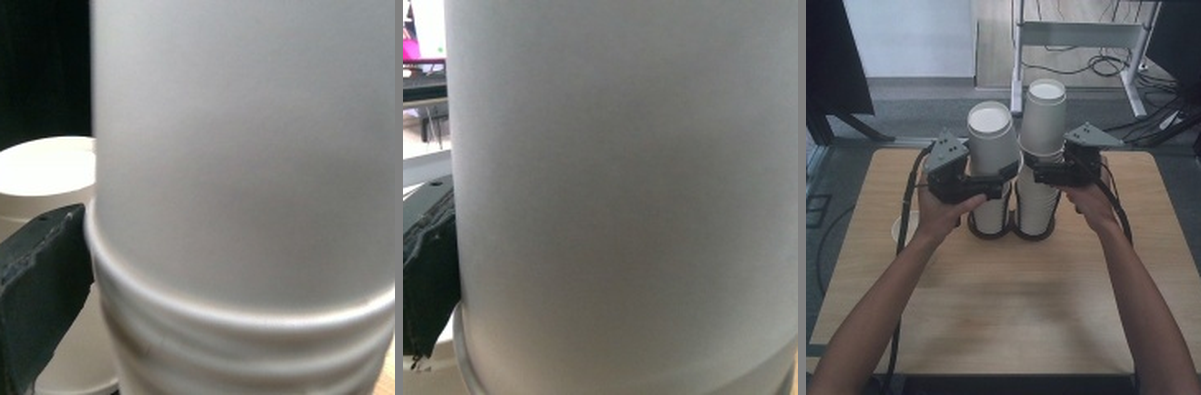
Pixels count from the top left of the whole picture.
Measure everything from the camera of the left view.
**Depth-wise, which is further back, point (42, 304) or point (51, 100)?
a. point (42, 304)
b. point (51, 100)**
b.

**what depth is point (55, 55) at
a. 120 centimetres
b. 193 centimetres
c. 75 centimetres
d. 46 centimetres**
a.

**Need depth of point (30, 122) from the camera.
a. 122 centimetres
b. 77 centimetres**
a.

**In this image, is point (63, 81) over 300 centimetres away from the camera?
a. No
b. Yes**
a.

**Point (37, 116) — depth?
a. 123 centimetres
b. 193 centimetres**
a.

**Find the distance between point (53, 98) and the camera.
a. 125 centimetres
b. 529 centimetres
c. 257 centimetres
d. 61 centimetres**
a.

